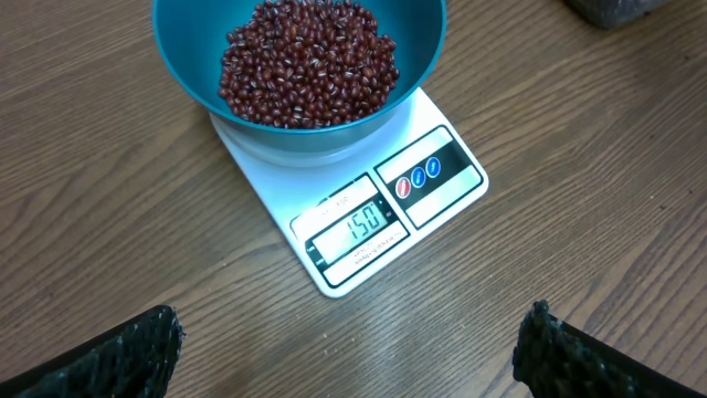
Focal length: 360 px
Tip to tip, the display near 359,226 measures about 5.1 centimeters.
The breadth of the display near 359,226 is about 2.0 centimeters.
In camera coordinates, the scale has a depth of 25.7 centimeters.
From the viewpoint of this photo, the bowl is 22.6 centimeters away.
